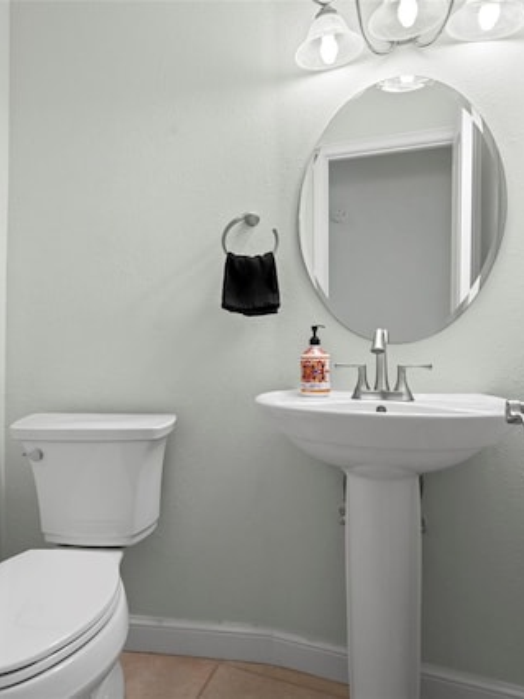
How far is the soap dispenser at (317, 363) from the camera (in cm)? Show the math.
Opposite edges: (315, 324), (315, 395)
Actual size ≈ 19.2 cm
Size in the image = 395 - 324 = 71 px
Focal length ≈ 500 px
Depth = focal length · actual size / size in the image = 500 · 19.2 / 71 = 135.2 cm
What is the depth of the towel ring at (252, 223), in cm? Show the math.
Opposite edges: (220, 237), (279, 237)
Actual size ≈ 18.2 cm
Size in the image = 279 - 220 = 59 px
Depth = focal length · actual size / size in the image = 500 · 18.2 / 59 = 154.2 cm
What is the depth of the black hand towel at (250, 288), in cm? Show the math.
Opposite edges: (250, 255), (250, 316)
Actual size ≈ 17.8 cm
Size in the image = 316 - 255 = 61 px
Depth = focal length · actual size / size in the image = 500 · 17.8 / 61 = 145.9 cm
